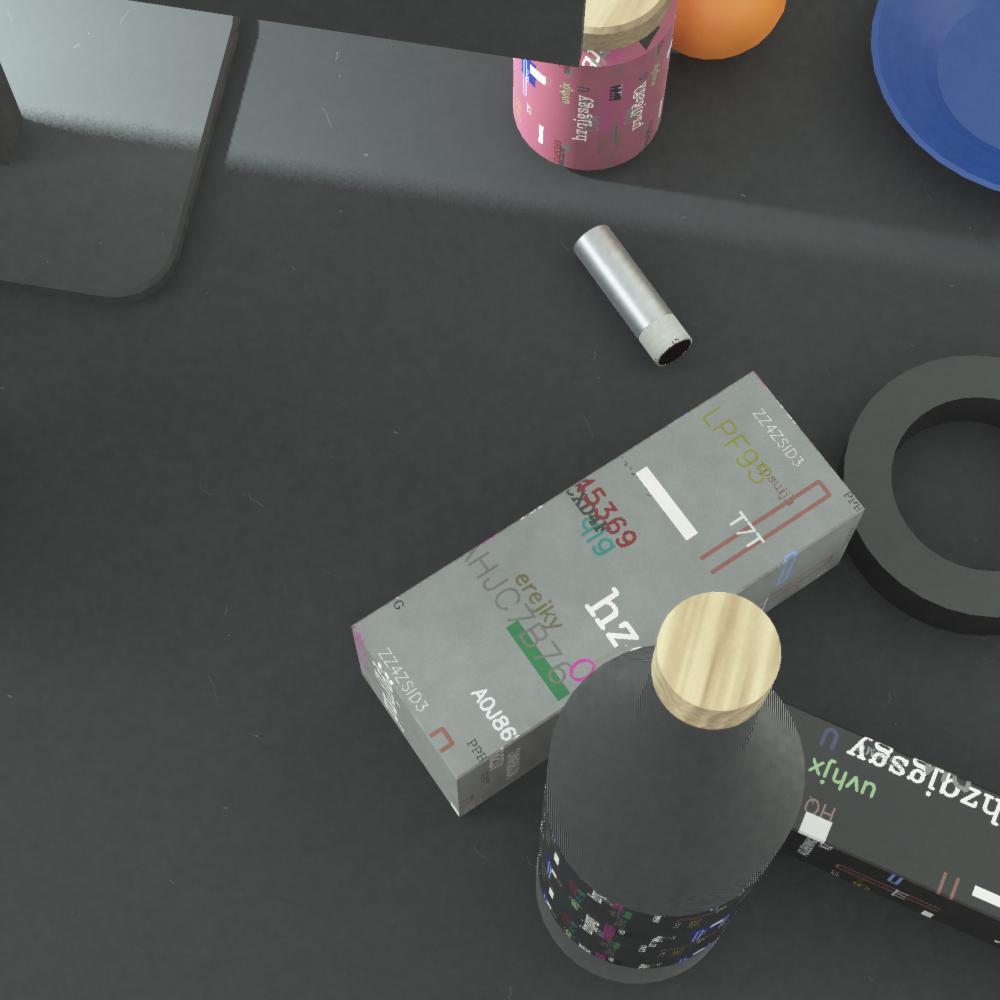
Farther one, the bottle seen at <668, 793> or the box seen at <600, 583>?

That's the box.

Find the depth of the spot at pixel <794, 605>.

The spot at pixel <794, 605> sits about 786mm away.

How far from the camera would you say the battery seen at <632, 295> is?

Somewhere near 819mm.

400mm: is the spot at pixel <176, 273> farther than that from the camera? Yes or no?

Yes

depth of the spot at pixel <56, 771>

About 760mm from the camera.

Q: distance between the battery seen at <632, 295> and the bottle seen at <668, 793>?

About 338mm apart.

